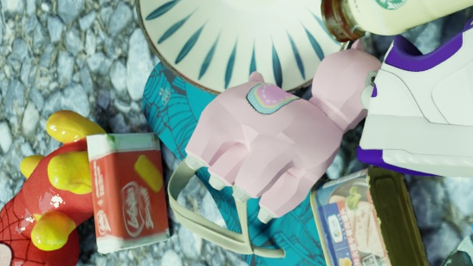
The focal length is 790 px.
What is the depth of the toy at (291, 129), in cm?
62.6
